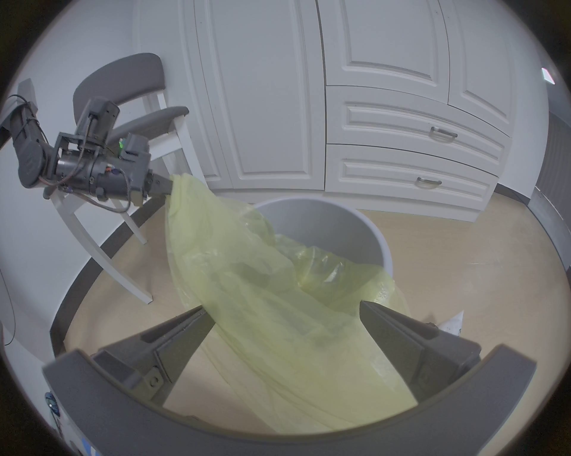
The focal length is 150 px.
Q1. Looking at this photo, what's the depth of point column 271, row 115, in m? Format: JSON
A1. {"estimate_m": 0.431}

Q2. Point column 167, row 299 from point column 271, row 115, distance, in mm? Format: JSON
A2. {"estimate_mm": 667}

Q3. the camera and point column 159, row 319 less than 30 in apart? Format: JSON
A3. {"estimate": true}

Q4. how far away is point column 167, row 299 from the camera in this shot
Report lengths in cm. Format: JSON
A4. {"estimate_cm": 37.4}

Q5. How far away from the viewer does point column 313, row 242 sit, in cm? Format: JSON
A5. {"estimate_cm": 30.0}

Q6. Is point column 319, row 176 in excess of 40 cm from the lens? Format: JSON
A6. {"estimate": true}

